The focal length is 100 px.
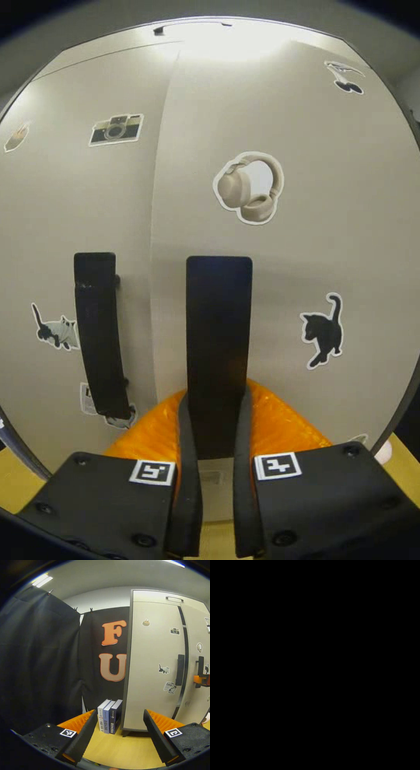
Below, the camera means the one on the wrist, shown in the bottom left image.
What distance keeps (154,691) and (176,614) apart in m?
0.454

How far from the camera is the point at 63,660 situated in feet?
2.844

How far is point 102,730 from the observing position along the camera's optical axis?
50.1cm

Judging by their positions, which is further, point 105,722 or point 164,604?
point 105,722

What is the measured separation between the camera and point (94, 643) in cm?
102.5

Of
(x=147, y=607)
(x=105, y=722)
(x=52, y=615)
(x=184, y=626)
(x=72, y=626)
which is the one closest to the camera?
(x=184, y=626)

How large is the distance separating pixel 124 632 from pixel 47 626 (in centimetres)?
75.2

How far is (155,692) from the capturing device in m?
0.350

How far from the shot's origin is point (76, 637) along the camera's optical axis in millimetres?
1044

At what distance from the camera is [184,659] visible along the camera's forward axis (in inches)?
10.64

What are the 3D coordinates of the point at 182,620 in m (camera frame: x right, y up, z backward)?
(0.360, 0.254, -0.286)

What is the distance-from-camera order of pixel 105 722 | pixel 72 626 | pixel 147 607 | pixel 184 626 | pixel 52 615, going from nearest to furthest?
pixel 184 626 < pixel 147 607 < pixel 105 722 < pixel 52 615 < pixel 72 626

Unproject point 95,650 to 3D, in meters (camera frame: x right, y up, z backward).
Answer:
(-0.104, 0.179, -1.016)

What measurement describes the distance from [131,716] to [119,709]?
122mm

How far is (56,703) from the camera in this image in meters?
0.740

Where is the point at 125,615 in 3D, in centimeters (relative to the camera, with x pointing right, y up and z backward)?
(20.2, 62.5, -88.3)

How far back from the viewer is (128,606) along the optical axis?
90.3 centimetres

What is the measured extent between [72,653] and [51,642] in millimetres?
310

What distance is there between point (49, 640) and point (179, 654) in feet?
2.994

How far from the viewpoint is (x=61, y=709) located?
0.773 metres

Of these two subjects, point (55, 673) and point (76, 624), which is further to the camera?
point (76, 624)

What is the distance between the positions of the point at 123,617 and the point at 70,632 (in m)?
0.610

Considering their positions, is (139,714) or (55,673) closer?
(139,714)
